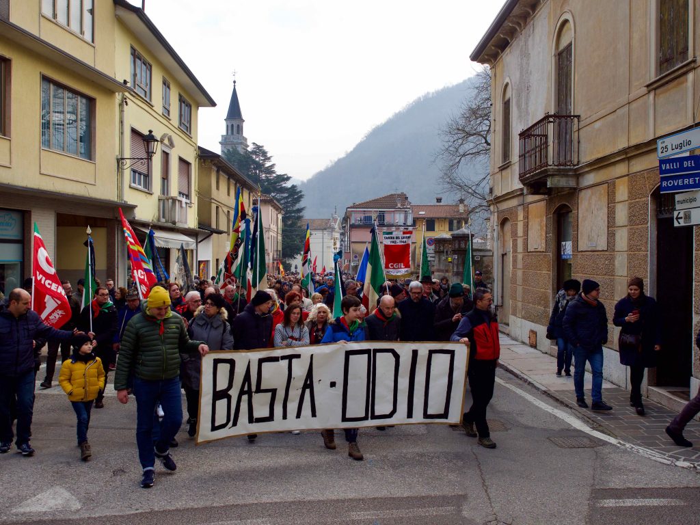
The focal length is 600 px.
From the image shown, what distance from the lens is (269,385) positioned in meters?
6.29

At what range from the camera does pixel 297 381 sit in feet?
20.9

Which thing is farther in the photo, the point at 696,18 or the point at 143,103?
the point at 143,103

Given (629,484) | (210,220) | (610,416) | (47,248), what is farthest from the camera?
(210,220)

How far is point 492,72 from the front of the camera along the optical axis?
19.5m

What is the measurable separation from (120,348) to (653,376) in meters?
7.99

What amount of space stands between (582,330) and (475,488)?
4.11 meters

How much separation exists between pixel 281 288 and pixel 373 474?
12.0m

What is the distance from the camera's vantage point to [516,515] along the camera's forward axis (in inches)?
188

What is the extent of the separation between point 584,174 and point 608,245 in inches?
74.7

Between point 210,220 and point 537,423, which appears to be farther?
point 210,220

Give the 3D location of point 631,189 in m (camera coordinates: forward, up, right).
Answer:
(10.19, 1.25, 4.79)

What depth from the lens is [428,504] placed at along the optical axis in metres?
4.97

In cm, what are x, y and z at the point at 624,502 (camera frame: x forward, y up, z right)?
(507, -203, 232)

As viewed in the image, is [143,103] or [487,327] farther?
[143,103]

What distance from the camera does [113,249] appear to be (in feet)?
59.4

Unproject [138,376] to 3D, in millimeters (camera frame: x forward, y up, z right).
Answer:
(5559, -1054, -1960)

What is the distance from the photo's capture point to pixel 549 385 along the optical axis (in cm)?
1020

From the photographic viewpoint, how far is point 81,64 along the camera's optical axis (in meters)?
14.8

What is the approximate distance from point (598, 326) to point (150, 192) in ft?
55.0

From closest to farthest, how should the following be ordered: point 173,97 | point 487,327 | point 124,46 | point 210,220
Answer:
1. point 487,327
2. point 124,46
3. point 173,97
4. point 210,220

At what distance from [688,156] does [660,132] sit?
3025 millimetres

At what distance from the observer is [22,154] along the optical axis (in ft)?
44.5
